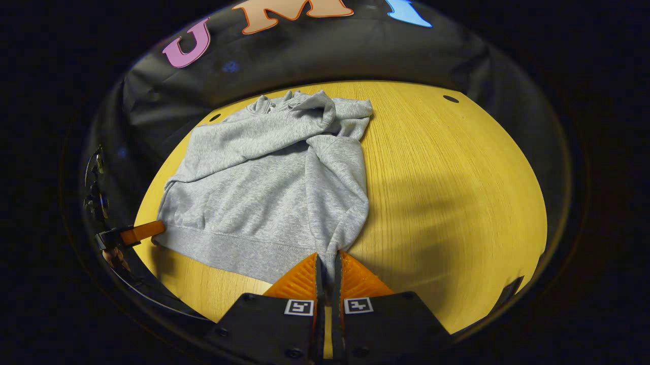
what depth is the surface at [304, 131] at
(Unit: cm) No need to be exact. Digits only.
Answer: 22
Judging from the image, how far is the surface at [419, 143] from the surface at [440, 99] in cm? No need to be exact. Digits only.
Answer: 29
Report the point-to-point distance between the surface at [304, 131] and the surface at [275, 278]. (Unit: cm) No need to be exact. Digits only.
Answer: 22
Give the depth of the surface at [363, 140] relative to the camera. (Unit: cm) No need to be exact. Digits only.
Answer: 25
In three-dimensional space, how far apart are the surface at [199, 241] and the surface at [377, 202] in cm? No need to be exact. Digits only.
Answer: 24
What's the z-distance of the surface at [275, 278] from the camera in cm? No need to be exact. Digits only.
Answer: 13
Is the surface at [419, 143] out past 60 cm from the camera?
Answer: nope
